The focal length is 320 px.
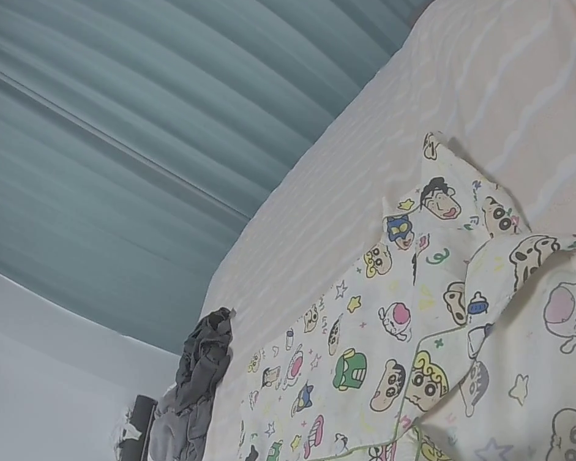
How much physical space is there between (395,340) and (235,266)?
1.14m

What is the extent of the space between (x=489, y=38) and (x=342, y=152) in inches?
22.97

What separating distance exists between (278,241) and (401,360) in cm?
71.8

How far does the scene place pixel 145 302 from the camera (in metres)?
2.46

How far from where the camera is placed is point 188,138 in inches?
69.79

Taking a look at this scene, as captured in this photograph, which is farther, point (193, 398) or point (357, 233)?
point (193, 398)

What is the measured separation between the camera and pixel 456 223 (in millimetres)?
285

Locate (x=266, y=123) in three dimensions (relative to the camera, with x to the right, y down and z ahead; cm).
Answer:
(-12.4, -53.9, 169.6)

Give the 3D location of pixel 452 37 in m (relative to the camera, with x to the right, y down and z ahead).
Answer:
(0.220, -0.313, 0.427)

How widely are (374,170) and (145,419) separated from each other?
8.828 ft

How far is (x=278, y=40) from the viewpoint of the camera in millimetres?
1471

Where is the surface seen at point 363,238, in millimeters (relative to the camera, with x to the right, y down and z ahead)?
(111, 10, 473)

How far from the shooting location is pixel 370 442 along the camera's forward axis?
0.780ft

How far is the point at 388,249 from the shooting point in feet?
1.22

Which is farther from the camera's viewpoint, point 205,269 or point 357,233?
point 205,269

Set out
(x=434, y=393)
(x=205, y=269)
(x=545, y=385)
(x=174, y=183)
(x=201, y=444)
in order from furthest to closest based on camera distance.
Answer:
1. (x=205, y=269)
2. (x=174, y=183)
3. (x=201, y=444)
4. (x=434, y=393)
5. (x=545, y=385)

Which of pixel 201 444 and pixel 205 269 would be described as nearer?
pixel 201 444

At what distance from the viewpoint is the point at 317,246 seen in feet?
2.11

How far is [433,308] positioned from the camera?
0.813 feet

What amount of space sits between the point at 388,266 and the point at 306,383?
0.640 feet

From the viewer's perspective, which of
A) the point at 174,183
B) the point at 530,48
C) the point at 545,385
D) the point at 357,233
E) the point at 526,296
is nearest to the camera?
the point at 545,385

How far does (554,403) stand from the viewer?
0.376 feet

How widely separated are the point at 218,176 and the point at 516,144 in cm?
174.5
